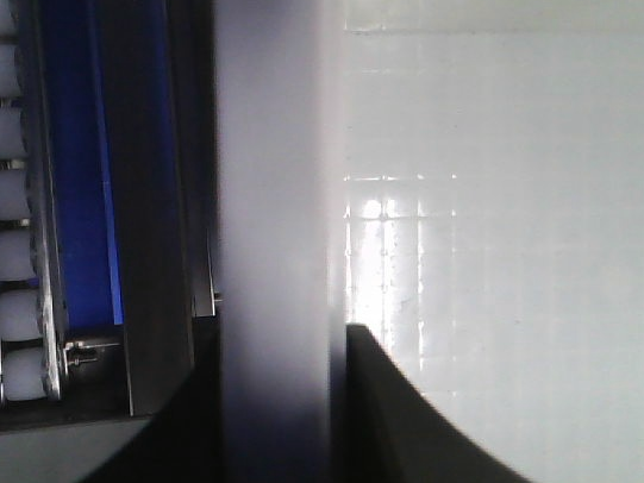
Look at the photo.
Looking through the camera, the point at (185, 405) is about 8.7 centimetres away.
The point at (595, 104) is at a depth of 29.3 centimetres.
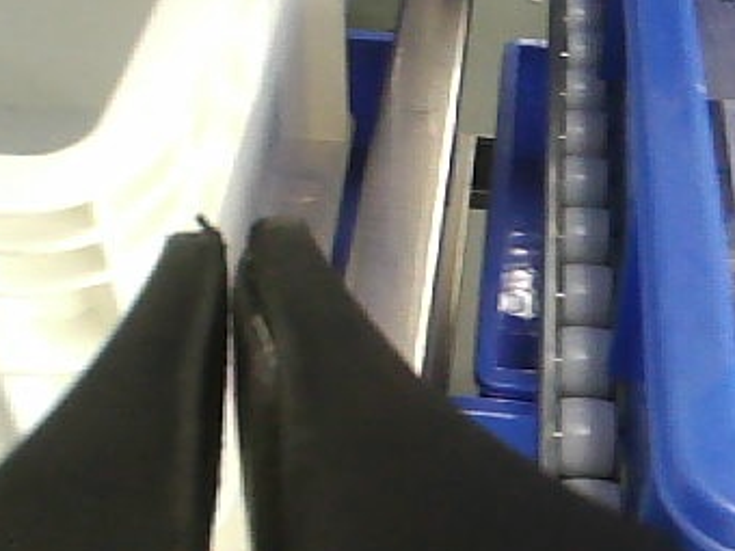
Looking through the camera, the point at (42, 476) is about 7.7 centimetres away.
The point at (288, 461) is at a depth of 7.5 centimetres.
